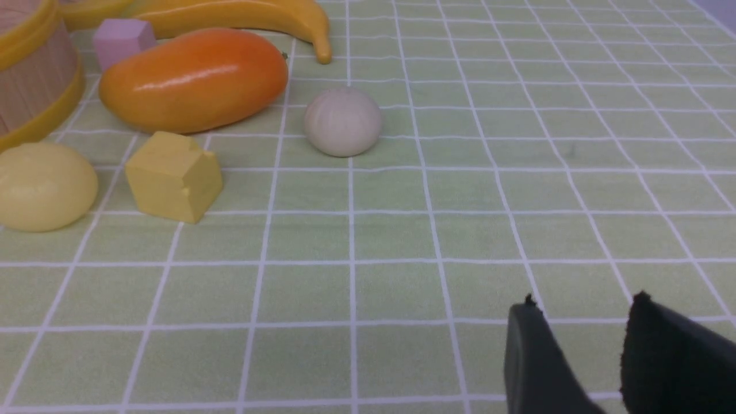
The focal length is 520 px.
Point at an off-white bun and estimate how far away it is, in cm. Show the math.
Position in the image: (342, 120)
Edges: (303, 122), (382, 122)
Apparent size = 382 - 303 = 79 px
Actual size ~ 5.1 cm
Depth = focal length * actual size / apparent size = 520 * 5.1 / 79 = 33.6 cm
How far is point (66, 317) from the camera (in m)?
0.246
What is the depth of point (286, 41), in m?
0.460
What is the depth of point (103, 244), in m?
0.279
